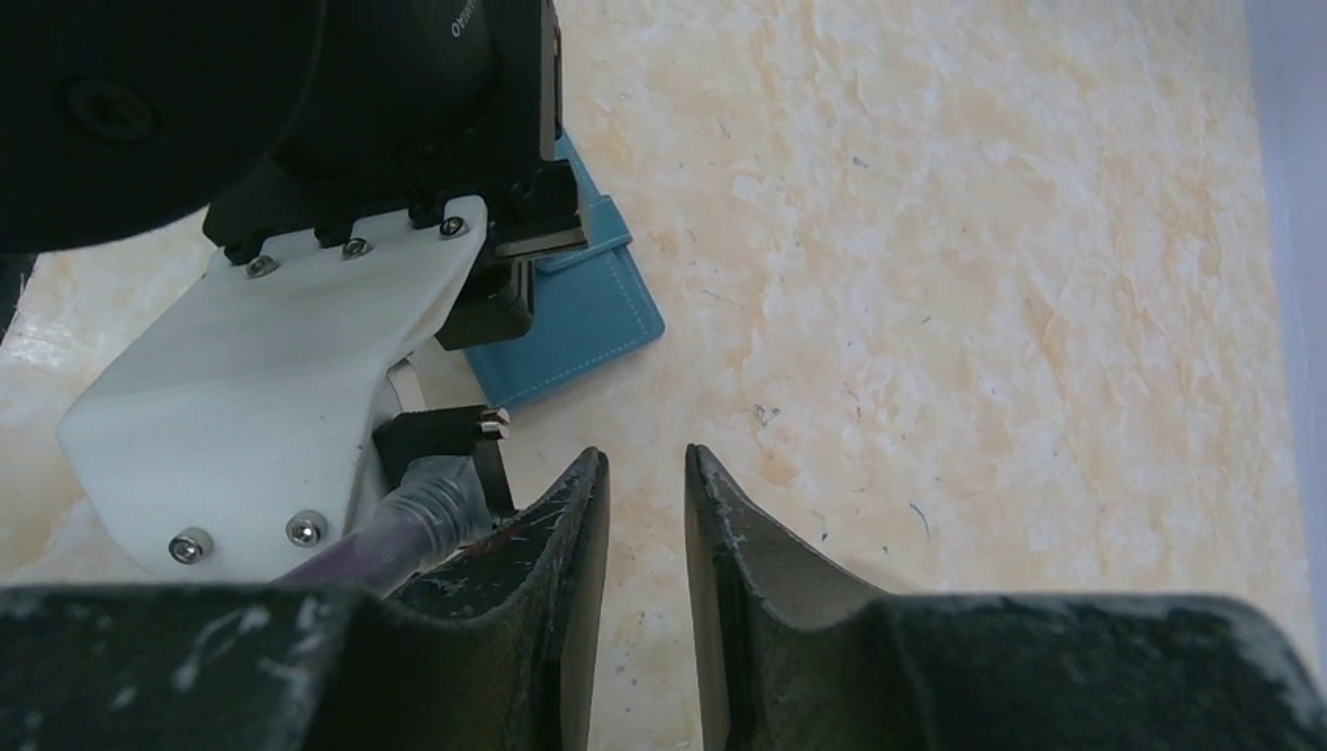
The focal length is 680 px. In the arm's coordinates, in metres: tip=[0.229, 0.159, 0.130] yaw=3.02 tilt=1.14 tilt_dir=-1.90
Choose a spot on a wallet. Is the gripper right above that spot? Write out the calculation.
Wallet: at (596, 312)
Going straight down, the gripper lands at: (517, 499)
Gap right in the image ≈ 0.024 m
Gap up in the image ≈ 0.071 m
Image right, in the arm's axes = (cos(yaw), sin(yaw)) = (cos(3.02), sin(3.02)) = (-0.993, 0.121)
Image up, in the arm's axes = (-sin(yaw), cos(yaw)) = (-0.121, -0.993)
Move = gap right * image right + gap up * image up = 0.024 * (-0.993, 0.121) + 0.071 * (-0.121, -0.993) = (-0.032, -0.068) m
New position = tip + move = (0.229, 0.159) + (-0.032, -0.068) = (0.197, 0.091) m
Distance to move = sqrt((-0.032)^2 + (-0.068)^2) = 0.075 m
Lined up (within 0.02 m)? 0.075 >= 0.02, so no
